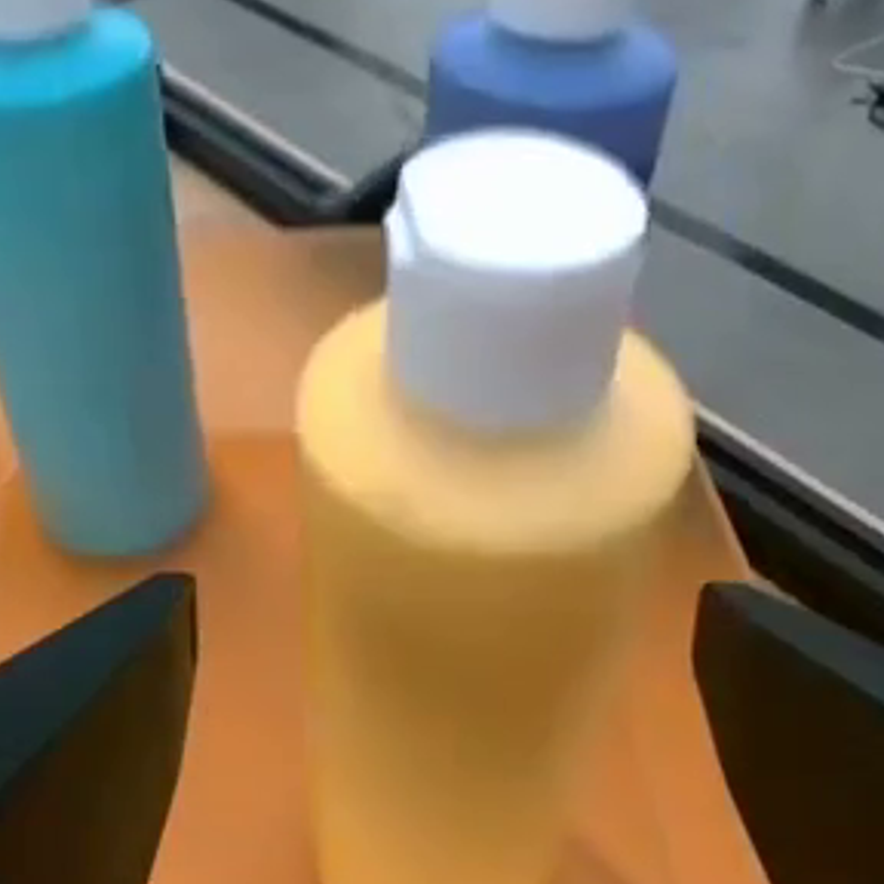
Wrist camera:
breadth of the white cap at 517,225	2.6cm
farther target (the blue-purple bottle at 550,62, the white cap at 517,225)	the blue-purple bottle
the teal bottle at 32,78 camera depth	18.9cm
